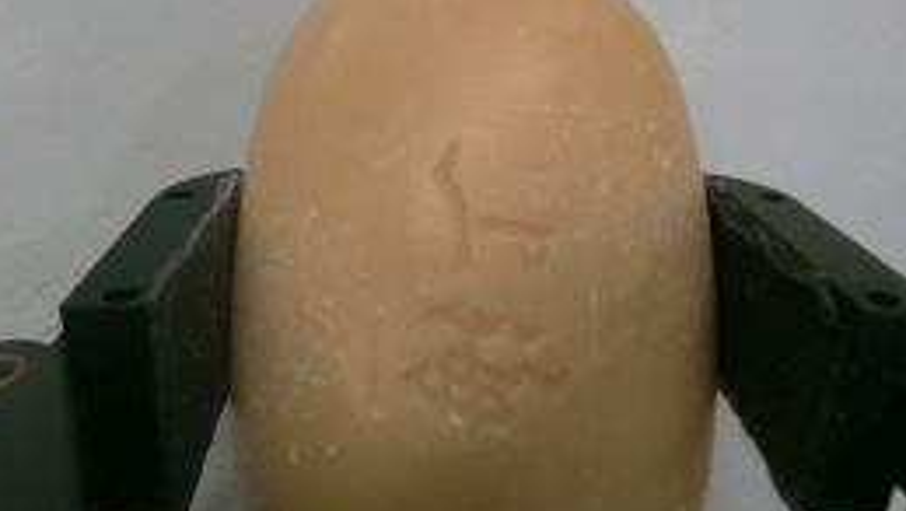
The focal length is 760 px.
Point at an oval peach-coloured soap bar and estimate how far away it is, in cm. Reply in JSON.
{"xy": [473, 271], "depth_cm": 7.9}
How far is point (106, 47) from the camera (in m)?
0.129
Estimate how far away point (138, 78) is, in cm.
12.8
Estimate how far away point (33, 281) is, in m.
0.121
